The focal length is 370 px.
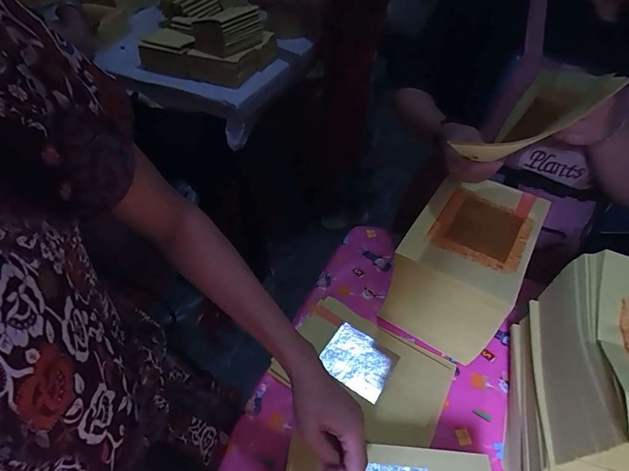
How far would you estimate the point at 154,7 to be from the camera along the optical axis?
1379 mm

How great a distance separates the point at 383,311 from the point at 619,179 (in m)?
0.392

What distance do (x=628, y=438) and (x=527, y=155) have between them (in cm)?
40.7

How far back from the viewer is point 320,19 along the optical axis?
122.8 centimetres

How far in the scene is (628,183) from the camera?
0.523 m

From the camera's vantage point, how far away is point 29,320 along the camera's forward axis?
0.193 meters

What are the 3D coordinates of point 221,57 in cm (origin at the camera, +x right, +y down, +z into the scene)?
(-25.5, -49.1, 102.8)

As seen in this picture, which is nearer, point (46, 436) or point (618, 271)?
point (46, 436)

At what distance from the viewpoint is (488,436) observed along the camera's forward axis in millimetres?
523

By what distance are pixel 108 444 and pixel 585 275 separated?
526 mm

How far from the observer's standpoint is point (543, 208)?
0.564 m

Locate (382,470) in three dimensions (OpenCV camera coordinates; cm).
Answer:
(7.7, 26.6, 42.3)

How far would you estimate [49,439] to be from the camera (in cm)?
20.5

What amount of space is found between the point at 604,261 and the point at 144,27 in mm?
1609

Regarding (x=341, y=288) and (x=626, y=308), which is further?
(x=341, y=288)

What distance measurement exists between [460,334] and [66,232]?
1.638 feet

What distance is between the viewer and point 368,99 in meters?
1.464

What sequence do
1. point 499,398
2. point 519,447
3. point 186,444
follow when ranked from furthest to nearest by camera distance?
point 499,398 > point 519,447 > point 186,444

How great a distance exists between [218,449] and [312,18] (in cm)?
127.2

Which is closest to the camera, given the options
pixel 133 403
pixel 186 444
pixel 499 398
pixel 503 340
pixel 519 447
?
pixel 133 403

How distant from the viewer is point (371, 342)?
24.19 inches

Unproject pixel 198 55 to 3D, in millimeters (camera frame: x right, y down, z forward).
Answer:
(-327, -510, 1051)

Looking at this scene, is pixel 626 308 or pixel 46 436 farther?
pixel 626 308
